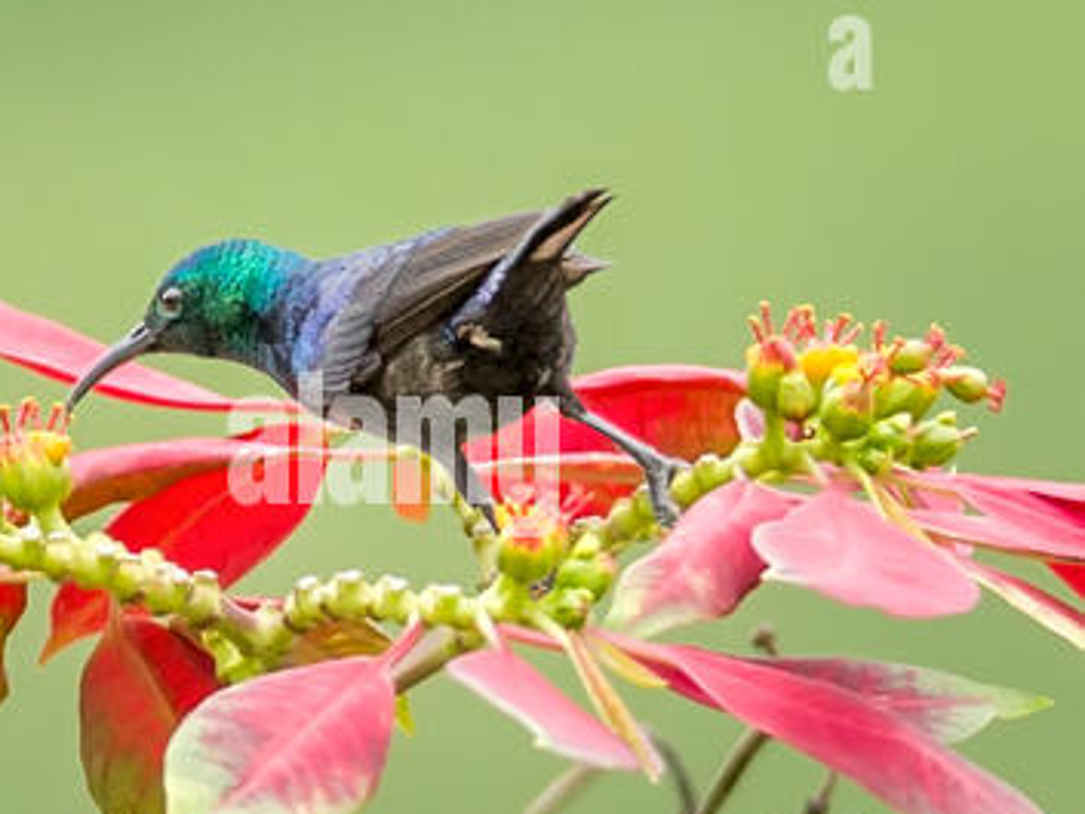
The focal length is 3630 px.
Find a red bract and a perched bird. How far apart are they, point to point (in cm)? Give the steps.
Red bract: pixel (195, 508), depth ~ 66.5 cm
Perched bird: pixel (401, 333), depth ~ 73.2 cm
Offset in the image plane ~ 5.2 cm
Depth offset = 73.2 - 66.5 = 6.7 cm
Distance = sqrt(offset in the image plane**2 + depth offset**2) = sqrt(5.2**2 + 6.7**2) = 8.5 cm
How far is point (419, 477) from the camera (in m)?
0.69
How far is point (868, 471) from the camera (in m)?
0.61
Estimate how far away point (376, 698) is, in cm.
55.0
